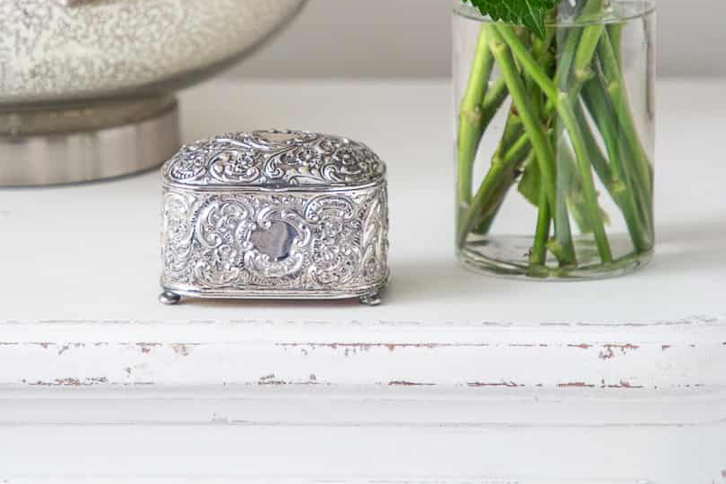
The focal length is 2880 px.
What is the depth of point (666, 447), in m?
1.320
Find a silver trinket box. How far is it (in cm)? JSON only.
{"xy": [275, 218], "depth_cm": 131.8}
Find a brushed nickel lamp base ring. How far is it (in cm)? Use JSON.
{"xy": [13, 143], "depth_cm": 151.6}
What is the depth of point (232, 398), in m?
1.319
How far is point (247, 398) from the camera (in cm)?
131.8
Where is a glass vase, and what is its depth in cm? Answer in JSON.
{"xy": [559, 124], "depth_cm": 134.4}
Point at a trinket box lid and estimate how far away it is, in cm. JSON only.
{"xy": [275, 161], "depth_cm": 131.9}
